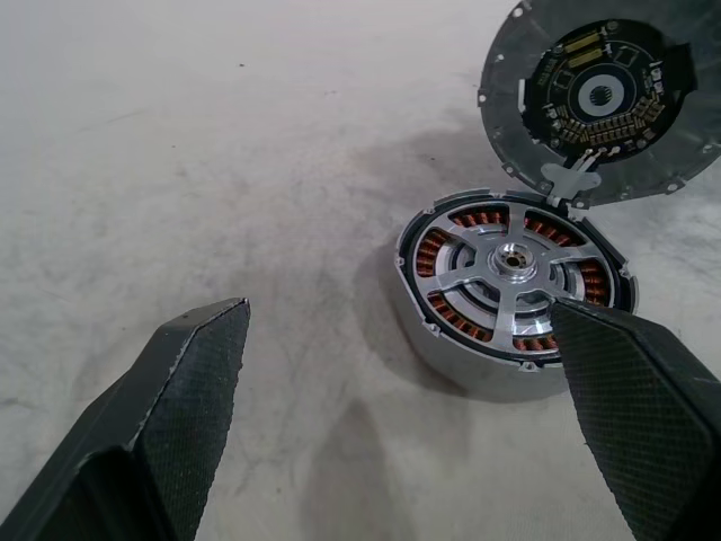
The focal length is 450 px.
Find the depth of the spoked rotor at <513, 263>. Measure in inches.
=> 6.8 inches
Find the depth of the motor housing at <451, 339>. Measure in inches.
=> 5.8 inches
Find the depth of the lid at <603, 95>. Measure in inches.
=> 6.7 inches
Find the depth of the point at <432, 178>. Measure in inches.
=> 9.8 inches
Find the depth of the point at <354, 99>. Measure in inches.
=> 12.0 inches
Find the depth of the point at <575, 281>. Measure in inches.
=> 6.6 inches
